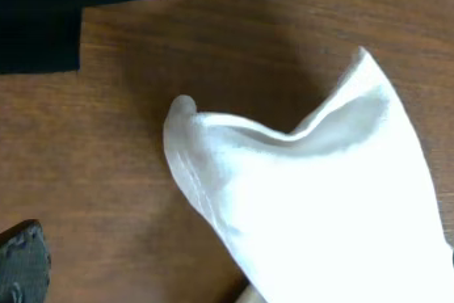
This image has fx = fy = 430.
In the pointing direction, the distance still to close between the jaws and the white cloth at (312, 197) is 4 centimeters.
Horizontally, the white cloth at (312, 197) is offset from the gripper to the right.
